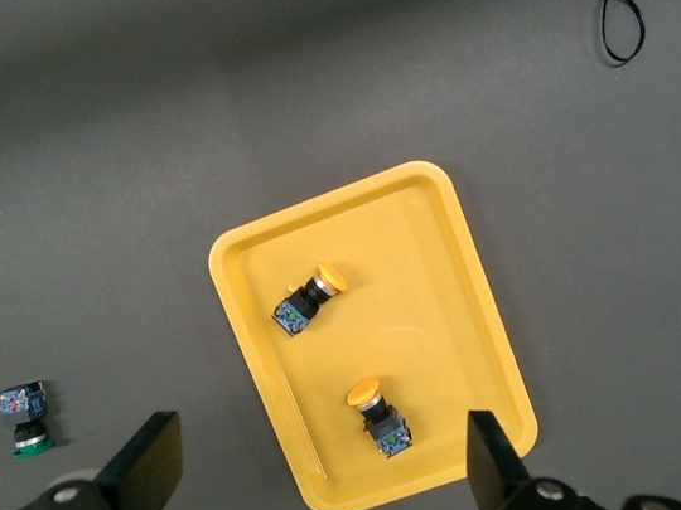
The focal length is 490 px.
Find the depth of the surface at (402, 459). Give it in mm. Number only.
548
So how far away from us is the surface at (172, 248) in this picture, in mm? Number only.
545
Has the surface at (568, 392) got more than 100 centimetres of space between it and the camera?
No.
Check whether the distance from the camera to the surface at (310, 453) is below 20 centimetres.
No.
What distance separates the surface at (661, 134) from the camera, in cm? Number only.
49.6
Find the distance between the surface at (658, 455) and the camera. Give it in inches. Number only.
20.9
